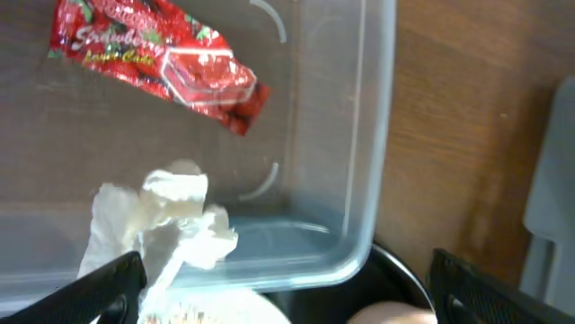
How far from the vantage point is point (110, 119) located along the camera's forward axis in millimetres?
189

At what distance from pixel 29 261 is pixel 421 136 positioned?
1.008 feet

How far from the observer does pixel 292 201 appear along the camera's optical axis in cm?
22.9

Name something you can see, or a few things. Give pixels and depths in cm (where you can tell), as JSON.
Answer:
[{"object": "tub", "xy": [377, 135], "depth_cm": 13.2}, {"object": "crumpled red wrapper", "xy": [162, 62], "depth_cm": 17.5}, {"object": "small white wrapper", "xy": [171, 220]}]

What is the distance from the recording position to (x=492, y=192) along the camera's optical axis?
29.2 cm

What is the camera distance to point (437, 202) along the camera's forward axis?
0.893ft

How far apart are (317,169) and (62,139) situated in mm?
173

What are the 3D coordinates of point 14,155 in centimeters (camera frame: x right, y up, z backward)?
(-16.6, 0.4, -17.6)

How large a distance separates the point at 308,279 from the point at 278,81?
5.67 inches

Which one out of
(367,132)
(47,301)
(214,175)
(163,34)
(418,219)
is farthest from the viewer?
(418,219)

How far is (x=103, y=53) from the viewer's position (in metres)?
0.169

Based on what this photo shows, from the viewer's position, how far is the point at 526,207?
0.305m

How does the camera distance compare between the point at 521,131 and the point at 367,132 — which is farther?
the point at 521,131

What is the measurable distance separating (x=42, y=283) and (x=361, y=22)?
0.245 metres

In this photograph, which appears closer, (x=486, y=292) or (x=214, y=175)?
(x=486, y=292)

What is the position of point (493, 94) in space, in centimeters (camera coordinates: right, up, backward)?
(20.1, 6.7, -28.3)

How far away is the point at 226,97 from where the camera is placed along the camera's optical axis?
192 mm

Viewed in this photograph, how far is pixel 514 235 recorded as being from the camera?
30.4cm
